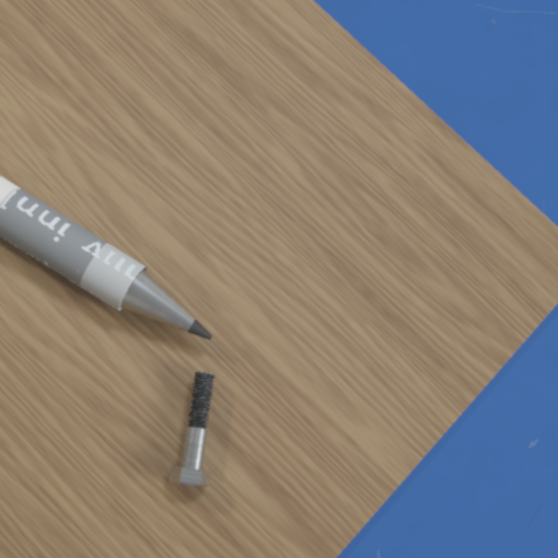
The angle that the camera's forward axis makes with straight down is 19 deg.
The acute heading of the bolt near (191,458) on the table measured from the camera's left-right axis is 83 deg.
